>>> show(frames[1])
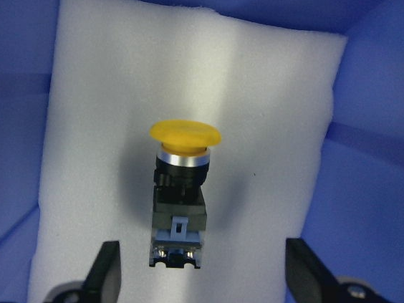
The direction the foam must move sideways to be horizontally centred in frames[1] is right.
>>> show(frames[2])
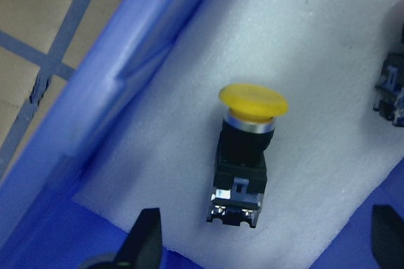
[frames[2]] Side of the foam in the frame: right.
